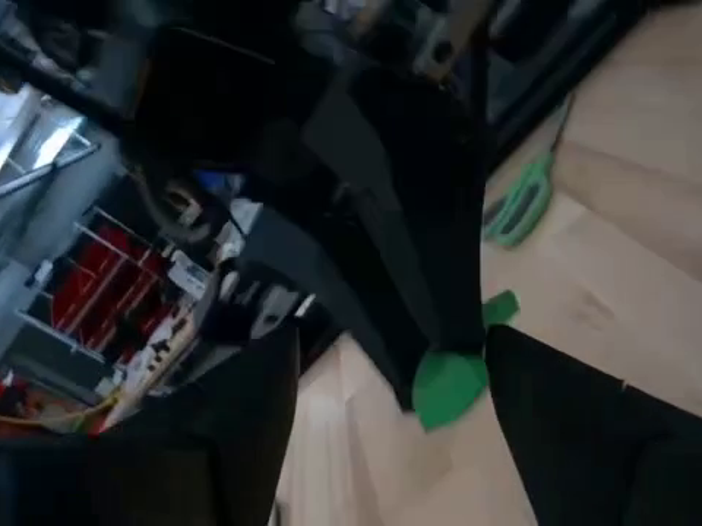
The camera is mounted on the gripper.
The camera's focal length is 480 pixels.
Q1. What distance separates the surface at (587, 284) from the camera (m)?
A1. 0.321 m.

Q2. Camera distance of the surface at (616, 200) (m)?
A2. 0.351 m.

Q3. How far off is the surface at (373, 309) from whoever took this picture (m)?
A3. 0.134 m.

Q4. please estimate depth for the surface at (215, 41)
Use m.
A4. 0.151 m.

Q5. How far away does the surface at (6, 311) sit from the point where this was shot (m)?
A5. 3.856 m.

